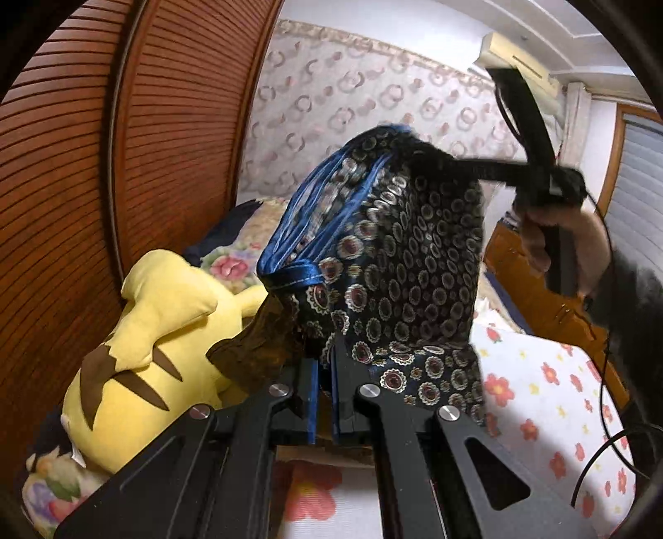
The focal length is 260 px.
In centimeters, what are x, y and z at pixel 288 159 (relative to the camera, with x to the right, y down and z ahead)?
(-28.3, -90.7, 179.3)

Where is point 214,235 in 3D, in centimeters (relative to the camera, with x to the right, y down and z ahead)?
(-36.9, -14.4, 78.9)

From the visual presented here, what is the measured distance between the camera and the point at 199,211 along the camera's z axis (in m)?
0.820

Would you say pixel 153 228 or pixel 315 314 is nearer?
pixel 315 314

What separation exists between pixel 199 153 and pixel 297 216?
0.782m

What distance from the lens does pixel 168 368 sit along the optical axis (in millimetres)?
246

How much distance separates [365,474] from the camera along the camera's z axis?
13.4 cm

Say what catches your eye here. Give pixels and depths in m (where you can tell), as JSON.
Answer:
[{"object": "white flowered sheet", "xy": [539, 393]}, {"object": "yellow plush toy", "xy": [165, 332], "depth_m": 0.263}, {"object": "dark patterned garment", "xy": [405, 265], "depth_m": 0.156}, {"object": "black cable", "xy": [602, 404]}]

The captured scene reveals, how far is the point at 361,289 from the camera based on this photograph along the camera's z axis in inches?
5.25

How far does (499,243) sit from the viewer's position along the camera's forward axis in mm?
1833

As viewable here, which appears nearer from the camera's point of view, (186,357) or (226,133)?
(186,357)

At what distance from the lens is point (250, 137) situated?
5.598ft

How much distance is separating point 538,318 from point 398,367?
1.765 meters

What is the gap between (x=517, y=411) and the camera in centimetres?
19.7

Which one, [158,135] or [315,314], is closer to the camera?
[315,314]

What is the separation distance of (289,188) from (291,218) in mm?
1922

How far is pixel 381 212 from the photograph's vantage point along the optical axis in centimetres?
14.4

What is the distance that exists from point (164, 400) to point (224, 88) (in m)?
0.909
